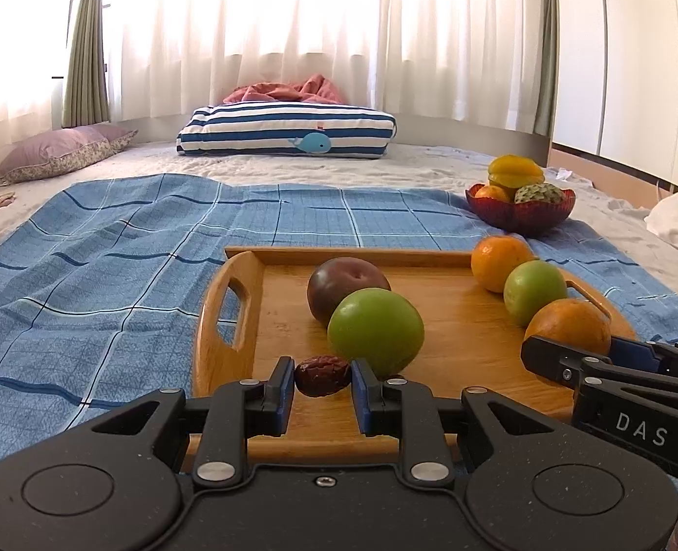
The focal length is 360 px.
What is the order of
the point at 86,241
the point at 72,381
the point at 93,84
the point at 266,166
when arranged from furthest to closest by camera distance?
the point at 93,84 > the point at 266,166 > the point at 86,241 > the point at 72,381

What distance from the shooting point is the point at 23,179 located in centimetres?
87.1

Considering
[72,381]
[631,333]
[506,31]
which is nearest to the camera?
[72,381]

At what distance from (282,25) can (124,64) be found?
0.772 m

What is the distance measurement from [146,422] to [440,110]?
179.1 cm

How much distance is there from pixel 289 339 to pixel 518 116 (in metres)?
1.840

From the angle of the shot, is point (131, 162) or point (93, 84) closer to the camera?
point (131, 162)

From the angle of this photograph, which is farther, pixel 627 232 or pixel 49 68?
pixel 49 68

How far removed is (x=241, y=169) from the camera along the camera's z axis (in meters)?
0.888

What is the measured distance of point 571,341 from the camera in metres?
0.159

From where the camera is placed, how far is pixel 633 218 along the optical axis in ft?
2.549

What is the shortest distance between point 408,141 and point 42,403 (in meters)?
1.709

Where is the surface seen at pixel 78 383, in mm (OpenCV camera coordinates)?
(-180, 75, 197)

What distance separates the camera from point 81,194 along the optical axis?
52.3 centimetres

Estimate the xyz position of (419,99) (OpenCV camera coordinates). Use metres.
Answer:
(0.385, -0.827, 1.549)

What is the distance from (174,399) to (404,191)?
2.068 feet

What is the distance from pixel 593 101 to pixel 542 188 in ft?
3.517

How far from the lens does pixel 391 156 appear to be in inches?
47.08

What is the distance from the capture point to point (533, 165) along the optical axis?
1.962 ft

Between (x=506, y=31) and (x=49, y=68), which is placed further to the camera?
(x=506, y=31)

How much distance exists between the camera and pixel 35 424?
0.506 feet

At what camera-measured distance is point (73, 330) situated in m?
0.242

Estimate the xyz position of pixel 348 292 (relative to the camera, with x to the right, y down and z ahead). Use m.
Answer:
(0.007, 0.012, 0.260)
